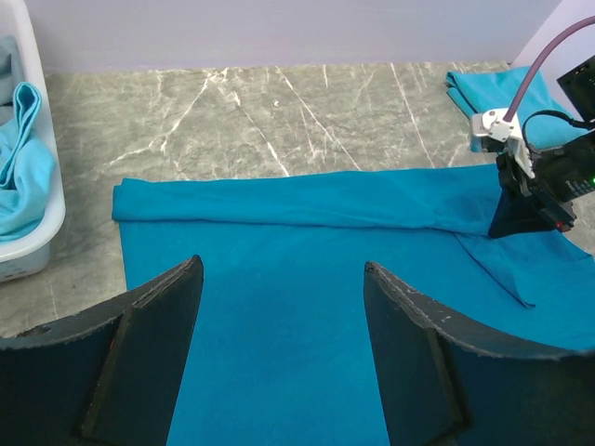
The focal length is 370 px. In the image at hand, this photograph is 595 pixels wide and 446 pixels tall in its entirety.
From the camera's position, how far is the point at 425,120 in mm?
632

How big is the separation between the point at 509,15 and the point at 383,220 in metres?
0.56

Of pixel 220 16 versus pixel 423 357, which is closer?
pixel 423 357

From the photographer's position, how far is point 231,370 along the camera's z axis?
0.35m

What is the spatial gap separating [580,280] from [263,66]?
1.906ft

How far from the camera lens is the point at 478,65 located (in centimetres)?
78.4

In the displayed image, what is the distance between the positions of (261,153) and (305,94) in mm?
158

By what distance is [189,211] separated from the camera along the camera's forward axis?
1.372 ft

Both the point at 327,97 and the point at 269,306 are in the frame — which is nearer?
the point at 269,306

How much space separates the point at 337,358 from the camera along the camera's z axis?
0.38m

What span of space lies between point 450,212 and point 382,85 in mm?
276

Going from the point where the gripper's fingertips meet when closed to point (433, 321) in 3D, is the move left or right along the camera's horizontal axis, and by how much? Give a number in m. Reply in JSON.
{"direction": "right", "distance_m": 0.038}

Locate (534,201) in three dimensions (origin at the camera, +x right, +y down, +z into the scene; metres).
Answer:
(0.265, -0.027, 0.401)

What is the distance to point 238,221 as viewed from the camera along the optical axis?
432mm

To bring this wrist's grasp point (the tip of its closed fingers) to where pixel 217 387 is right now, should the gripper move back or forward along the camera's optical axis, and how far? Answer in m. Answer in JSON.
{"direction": "forward", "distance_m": 0.187}

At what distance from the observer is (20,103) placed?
30.0 centimetres

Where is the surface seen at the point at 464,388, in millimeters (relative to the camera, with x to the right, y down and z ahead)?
(28, 28, 61)

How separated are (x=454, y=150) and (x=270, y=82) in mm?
326

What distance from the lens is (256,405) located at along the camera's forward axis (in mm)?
335

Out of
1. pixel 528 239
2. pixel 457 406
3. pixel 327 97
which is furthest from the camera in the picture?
pixel 327 97

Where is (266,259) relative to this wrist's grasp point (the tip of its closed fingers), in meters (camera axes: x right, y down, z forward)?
(-0.028, 0.021, 0.267)

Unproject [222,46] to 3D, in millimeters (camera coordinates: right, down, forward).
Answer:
(-113, -273, 554)

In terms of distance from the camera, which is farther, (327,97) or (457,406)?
(327,97)

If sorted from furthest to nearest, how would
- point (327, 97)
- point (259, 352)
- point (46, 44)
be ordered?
point (327, 97) > point (46, 44) > point (259, 352)

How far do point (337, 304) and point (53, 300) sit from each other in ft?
0.94

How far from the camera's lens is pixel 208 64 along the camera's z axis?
56.8 cm

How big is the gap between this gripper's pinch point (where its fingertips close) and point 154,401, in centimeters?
6.7
